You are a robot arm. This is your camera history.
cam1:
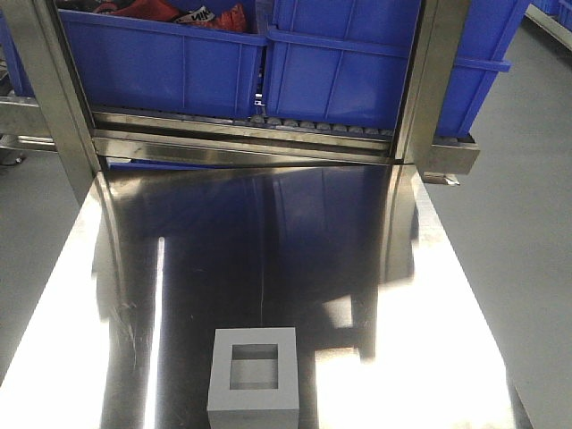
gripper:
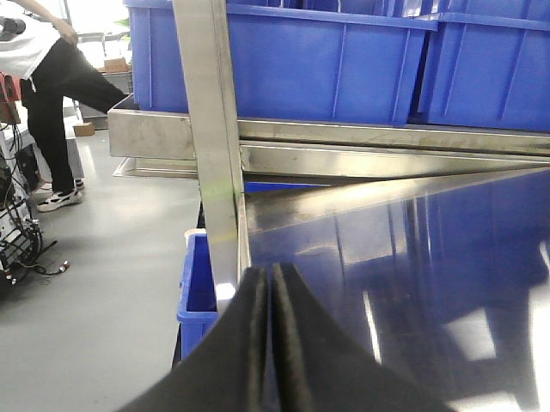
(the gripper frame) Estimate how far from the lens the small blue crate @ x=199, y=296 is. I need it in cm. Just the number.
95.8
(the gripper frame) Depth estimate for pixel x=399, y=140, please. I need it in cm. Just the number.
66.2
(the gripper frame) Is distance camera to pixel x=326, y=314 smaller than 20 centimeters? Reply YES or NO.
YES.
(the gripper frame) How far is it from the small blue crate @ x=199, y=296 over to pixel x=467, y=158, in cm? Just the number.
62.3
